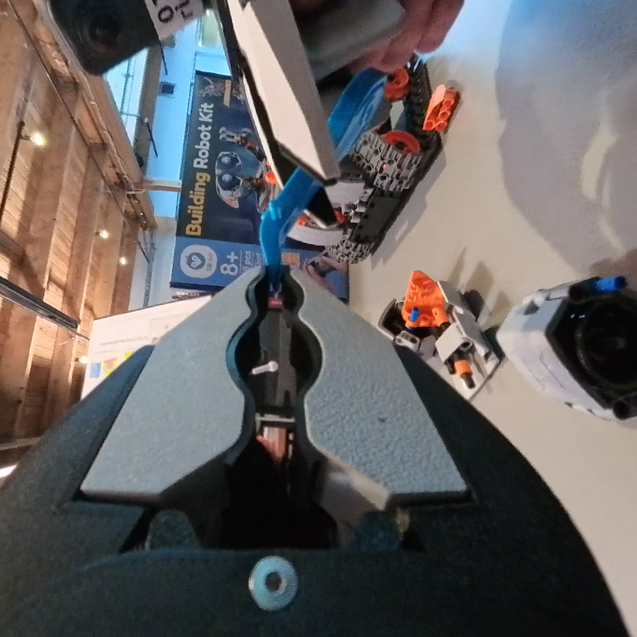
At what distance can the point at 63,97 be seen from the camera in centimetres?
459.6

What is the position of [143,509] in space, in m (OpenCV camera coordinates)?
(-0.028, 0.030, 0.060)

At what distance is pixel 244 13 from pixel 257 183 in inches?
15.55

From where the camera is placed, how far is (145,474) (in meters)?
0.064

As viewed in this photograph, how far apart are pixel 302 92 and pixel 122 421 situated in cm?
11.2

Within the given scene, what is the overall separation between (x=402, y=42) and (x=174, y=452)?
8.24 inches

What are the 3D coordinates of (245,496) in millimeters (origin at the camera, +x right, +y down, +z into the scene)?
(-29, 68, 150)

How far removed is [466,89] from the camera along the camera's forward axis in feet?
0.891

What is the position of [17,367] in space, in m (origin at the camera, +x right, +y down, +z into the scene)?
(-3.403, 0.539, 4.088)

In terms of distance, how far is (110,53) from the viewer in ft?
0.627

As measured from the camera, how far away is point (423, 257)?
0.315 metres

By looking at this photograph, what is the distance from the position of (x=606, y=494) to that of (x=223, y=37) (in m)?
0.259

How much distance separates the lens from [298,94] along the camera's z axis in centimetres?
12.6

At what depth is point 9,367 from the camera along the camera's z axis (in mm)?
4058

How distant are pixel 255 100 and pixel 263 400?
586mm

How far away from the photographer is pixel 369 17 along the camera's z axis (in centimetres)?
14.2

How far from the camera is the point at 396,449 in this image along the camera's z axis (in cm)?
7.2
